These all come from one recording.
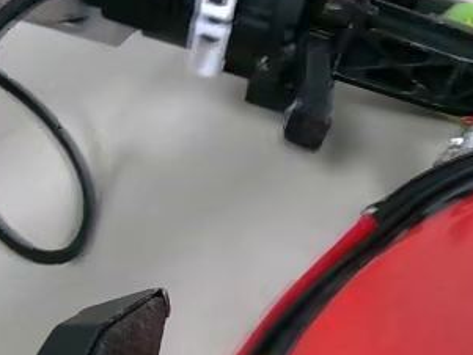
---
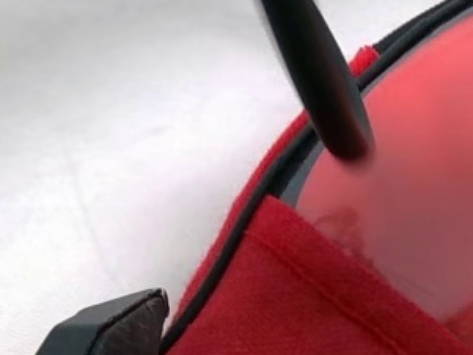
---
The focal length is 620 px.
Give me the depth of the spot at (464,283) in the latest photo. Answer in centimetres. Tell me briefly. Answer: About 10.9 cm.
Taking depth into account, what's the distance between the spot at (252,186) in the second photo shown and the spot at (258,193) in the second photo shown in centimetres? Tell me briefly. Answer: 0.6 cm
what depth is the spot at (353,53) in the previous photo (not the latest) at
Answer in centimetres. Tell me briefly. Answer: Maybe 20.7 cm.
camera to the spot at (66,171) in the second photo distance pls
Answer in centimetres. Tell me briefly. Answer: Maybe 17.8 cm.
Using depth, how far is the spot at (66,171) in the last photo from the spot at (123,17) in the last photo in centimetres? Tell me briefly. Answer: Somewhere around 6.5 cm.
